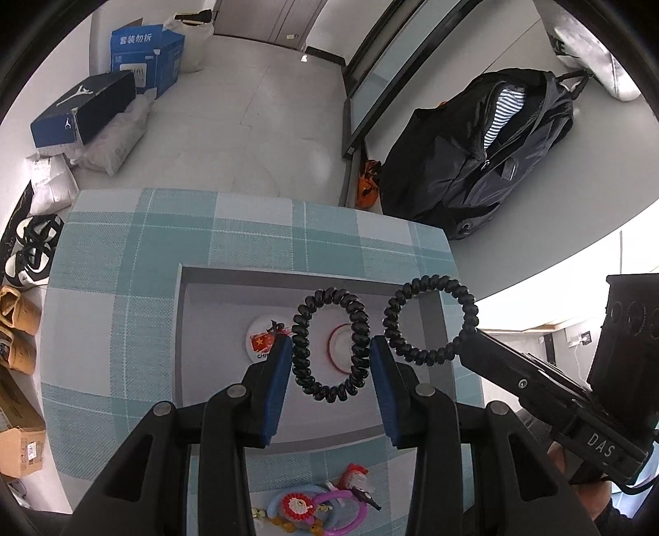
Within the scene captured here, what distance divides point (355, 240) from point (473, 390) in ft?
0.740

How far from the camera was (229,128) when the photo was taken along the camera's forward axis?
31.62 inches

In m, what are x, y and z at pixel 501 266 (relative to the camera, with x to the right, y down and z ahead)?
(0.323, -0.027, 0.398)

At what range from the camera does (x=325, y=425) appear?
0.172 meters

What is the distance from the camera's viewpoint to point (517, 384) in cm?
9.0

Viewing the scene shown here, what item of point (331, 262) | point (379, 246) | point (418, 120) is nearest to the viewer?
point (331, 262)

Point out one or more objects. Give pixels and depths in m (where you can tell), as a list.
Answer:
- grey tray [305,275]: 0.142 m
- teal checked tablecloth [124,289]: 0.142 m
- black coil hair tie [354,326]
- red flag [264,340]: 0.171 m
- black bag [486,153]

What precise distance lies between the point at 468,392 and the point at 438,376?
0.385ft

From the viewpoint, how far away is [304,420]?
0.167 m

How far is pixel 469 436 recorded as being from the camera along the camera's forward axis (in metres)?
0.062

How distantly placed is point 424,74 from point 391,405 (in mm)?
923

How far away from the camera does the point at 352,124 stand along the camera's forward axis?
103.8 cm

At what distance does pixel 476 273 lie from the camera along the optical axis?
0.454m

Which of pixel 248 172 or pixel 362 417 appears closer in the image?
pixel 362 417

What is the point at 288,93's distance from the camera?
106.4 cm

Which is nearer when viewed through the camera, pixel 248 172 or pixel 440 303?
pixel 440 303

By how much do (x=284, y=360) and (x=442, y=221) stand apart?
16.07 inches

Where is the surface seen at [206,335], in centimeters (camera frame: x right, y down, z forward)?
(-8.6, 3.8, 16.0)
